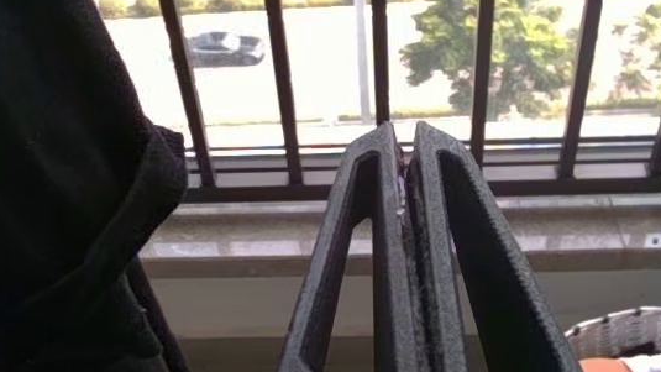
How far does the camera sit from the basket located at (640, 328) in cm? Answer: 94.7 cm.
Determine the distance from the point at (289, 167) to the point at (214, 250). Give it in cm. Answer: 15.9 cm.
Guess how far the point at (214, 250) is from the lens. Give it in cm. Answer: 113.8 cm.
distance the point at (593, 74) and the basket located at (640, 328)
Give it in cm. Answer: 33.2 cm.
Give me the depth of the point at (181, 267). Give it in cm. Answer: 114.4 cm.
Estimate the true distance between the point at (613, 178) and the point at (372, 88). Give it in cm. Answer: 35.8 cm.
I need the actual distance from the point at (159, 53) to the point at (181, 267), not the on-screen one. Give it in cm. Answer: 30.4 cm.
